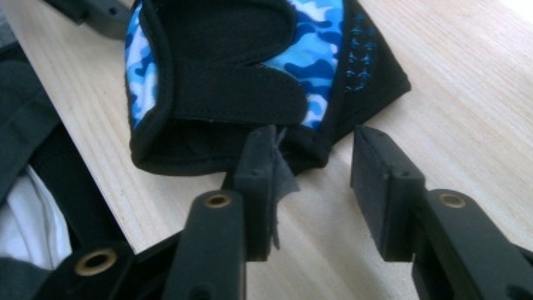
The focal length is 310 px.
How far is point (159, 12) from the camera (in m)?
0.109
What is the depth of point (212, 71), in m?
0.102
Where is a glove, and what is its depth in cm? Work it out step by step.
Location: (259, 51)
Endpoints: (127, 66), (400, 66)
Apparent span = 400 − 127 = 273 px
Real span ≈ 10.2 cm
Distance = focal length × real span ÷ apparent span = 310 × 10.2 ÷ 273 = 11.6 cm
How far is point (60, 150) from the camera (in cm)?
21.1
